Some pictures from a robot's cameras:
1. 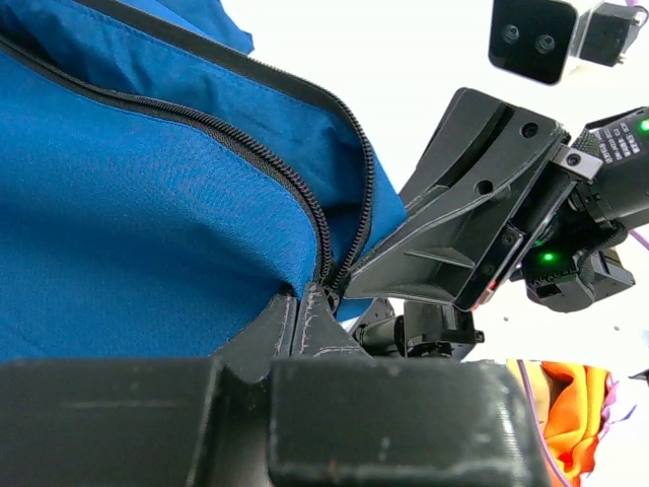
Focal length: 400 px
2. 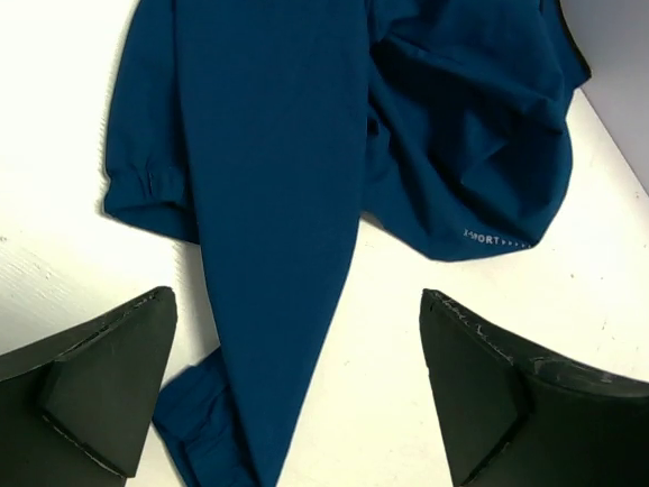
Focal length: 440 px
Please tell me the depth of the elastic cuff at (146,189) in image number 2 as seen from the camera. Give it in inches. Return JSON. {"estimate_in": 12.7}
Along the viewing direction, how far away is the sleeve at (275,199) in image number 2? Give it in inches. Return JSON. {"estimate_in": 14.4}
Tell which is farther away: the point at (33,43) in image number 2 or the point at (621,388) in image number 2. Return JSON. {"estimate": "point at (33,43) in image number 2"}
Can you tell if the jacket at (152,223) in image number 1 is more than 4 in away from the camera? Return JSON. {"estimate": true}
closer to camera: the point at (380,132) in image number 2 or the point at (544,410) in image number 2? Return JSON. {"estimate": "point at (544,410) in image number 2"}
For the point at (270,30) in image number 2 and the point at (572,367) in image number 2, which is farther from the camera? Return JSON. {"estimate": "point at (270,30) in image number 2"}
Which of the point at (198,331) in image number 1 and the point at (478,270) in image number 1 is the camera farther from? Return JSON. {"estimate": "point at (478,270) in image number 1"}
